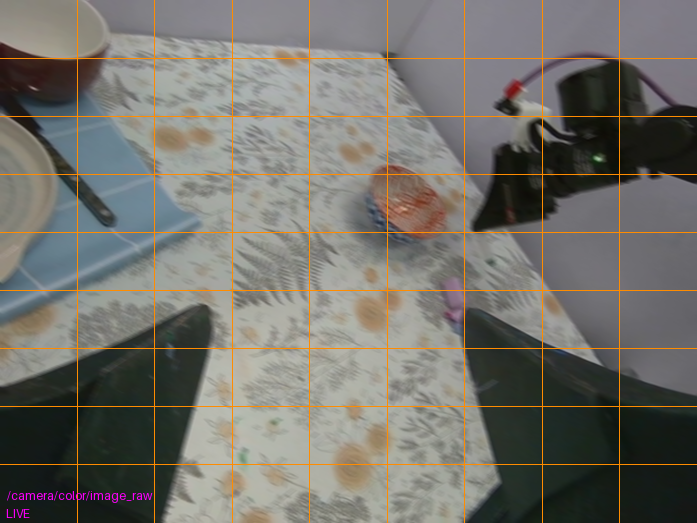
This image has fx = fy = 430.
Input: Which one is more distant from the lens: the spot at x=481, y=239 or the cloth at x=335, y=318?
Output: The spot at x=481, y=239
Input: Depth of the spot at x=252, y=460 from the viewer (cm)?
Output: 36.8 cm
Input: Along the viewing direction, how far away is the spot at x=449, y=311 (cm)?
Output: 56.6 cm
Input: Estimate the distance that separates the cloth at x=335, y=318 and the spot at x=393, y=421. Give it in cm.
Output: 12.5 cm
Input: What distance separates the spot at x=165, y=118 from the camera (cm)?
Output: 51.1 cm
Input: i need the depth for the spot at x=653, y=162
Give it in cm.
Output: 38.7 cm
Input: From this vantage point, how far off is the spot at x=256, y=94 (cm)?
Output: 61.1 cm
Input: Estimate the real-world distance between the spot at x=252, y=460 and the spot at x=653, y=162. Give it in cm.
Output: 44.8 cm
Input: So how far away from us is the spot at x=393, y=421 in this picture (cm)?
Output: 45.2 cm
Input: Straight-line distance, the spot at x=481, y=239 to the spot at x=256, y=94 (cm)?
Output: 39.3 cm
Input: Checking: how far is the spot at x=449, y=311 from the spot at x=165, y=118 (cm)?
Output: 43.0 cm
